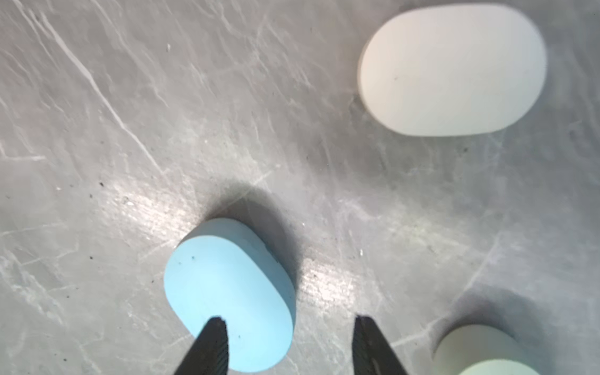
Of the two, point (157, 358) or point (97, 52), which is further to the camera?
point (157, 358)

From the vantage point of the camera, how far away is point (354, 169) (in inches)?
6.01

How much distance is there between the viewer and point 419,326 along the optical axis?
0.171 meters

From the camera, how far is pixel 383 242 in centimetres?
16.1

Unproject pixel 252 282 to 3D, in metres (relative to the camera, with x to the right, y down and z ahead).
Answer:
(-0.019, 0.034, 0.145)

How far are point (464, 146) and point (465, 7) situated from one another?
0.055 m

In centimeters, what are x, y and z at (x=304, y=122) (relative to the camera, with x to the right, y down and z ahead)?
(0.2, -2.6, 14.9)

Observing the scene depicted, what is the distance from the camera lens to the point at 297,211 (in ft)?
0.526

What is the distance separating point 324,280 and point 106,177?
4.31 inches

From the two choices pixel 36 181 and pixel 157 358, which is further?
pixel 157 358

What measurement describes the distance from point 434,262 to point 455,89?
0.247ft

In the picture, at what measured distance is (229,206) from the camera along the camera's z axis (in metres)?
0.163

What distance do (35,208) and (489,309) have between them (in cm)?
21.3

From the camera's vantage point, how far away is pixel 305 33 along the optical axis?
0.138 meters

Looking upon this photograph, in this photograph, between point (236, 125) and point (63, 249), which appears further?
point (63, 249)

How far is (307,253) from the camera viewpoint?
0.544ft

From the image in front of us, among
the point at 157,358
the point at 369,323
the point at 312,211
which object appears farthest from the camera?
the point at 157,358

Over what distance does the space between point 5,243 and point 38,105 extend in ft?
0.230

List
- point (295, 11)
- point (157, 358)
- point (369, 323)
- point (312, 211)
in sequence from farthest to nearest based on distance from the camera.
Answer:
point (157, 358) > point (312, 211) > point (295, 11) > point (369, 323)

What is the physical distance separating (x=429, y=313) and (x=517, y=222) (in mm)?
53

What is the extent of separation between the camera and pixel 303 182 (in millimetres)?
156

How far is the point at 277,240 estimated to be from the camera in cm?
16.5

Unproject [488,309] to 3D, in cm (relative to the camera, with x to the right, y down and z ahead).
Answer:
(8.1, 4.8, 16.6)
